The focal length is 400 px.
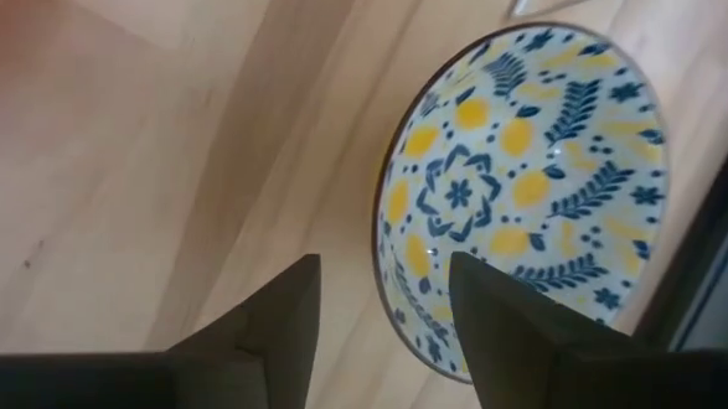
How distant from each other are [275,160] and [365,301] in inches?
2.86

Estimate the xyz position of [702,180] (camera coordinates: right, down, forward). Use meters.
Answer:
(0.207, -0.015, 0.251)

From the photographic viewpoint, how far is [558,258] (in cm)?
17.2

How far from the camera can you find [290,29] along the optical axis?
0.14m

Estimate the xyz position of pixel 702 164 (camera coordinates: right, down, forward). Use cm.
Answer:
(20.5, -2.4, 24.8)

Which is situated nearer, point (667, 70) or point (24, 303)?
point (24, 303)

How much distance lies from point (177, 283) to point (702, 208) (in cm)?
29.8

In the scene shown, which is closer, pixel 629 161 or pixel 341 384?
pixel 629 161

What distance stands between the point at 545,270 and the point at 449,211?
4.8 cm

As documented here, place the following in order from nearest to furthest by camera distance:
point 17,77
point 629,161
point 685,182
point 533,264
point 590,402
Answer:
point 590,402 < point 17,77 < point 629,161 < point 533,264 < point 685,182

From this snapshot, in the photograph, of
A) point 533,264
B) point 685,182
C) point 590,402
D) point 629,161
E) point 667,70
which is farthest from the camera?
point 685,182

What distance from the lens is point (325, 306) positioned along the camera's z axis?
0.557 feet

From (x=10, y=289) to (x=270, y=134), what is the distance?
99 millimetres

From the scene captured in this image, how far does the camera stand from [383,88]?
16.0cm

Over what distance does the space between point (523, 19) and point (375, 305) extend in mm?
143

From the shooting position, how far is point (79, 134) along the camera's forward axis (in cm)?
12.6

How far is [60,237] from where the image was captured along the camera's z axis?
12.9 cm

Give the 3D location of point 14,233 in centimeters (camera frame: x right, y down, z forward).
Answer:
(-11.2, 0.9, 12.4)

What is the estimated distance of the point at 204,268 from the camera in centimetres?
14.8

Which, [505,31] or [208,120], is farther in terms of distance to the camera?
[208,120]

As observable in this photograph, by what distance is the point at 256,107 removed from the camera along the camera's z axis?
14.4cm

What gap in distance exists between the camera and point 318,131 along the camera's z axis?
154mm

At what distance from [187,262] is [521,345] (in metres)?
0.12
